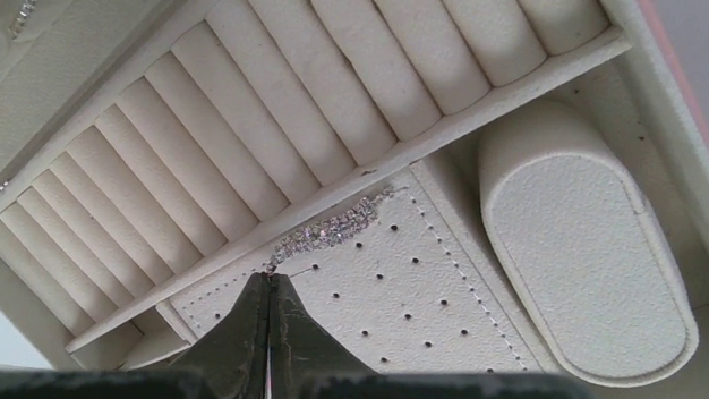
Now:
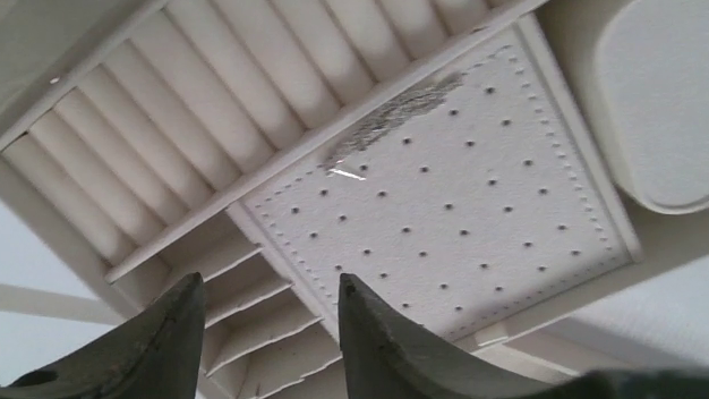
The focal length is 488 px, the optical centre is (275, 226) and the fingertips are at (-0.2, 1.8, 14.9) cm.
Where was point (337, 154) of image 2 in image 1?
[251, 270]
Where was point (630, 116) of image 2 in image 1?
[537, 278]
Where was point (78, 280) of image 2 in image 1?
[37, 352]
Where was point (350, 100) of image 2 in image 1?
[265, 218]
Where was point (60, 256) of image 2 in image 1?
[22, 330]
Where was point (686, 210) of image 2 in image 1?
[622, 383]
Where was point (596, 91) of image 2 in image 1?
[496, 246]
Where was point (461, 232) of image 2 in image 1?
[381, 360]
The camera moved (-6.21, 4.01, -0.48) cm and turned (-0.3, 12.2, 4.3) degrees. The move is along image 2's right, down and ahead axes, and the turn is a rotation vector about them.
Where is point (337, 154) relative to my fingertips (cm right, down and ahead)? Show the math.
Same point in image 1: (251, 270)
Lens distortion: small
Corrected for the turn = (251, 270) rotated by (0.3, -12.2, -4.3) degrees = (148, 275)
Shift in x = 148 − 337 = -189 px
Pixels from centre = 148 − 275 = -127 px
Depth = (focal length × move right − pixels from centre × move ahead) ÷ shift = (488 × (-6.21) − (-127) × (-0.48)) ÷ (-189) = (-3030.48 − 60.96) ÷ (-189) = -3091.44 ÷ (-189) = 16.4 cm
Right of the camera = (x − centre x) × depth ÷ focal length = (337 − 275) × 16.4 ÷ 488 = 2.1 cm
Down from the camera = (y − centre y) × depth ÷ focal length = (154 − 226) × 16.4 ÷ 488 = -2.4 cm
Offset = (right, down, depth) − fingertips = (2.1, -2.4, 16.4) − (-0.2, 1.8, 14.9) = (2.3, -4.2, 1.5) cm
Is that point where the fingertips would close? no
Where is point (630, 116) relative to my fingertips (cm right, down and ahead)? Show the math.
Same point in image 1: (537, 278)
Lens distortion: small
Corrected for the turn = (537, 278) rotated by (0.3, -12.2, -4.3) degrees = (418, 257)
Shift in x = 418 − 630 = -212 px
Pixels from centre = 418 − 275 = 143 px
Depth = (focal length × move right − pixels from centre × move ahead) ÷ shift = (488 × (-6.21) − 143 × (-0.48)) ÷ (-212) = (-3030.48 − (-68.64)) ÷ (-212) = -2961.84 ÷ (-212) = 14.0 cm
Right of the camera = (x − centre x) × depth ÷ focal length = (630 − 275) × 14.0 ÷ 488 = 10.2 cm
Down from the camera = (y − centre y) × depth ÷ focal length = (116 − 226) × 14.0 ÷ 488 = -3.2 cm
Offset = (right, down, depth) − fingertips = (10.2, -3.2, 14.0) − (-0.2, 1.8, 14.9) = (10.4, -5.0, -0.9) cm
Is that point where the fingertips would close? no
